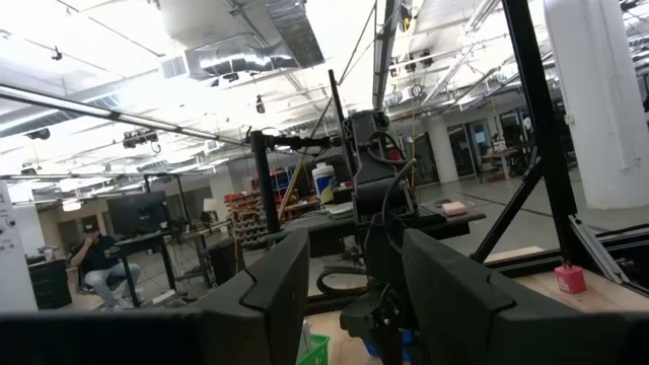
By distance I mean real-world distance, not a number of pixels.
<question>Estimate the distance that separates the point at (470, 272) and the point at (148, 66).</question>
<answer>3.97 m</answer>
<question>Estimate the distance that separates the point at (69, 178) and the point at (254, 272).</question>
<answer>5.53 m</answer>
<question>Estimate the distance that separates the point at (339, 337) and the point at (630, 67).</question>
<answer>3.63 m</answer>
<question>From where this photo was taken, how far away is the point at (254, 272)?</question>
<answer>Depth: 0.07 m.</answer>
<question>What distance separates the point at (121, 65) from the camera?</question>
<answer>Roughly 3.25 m.</answer>
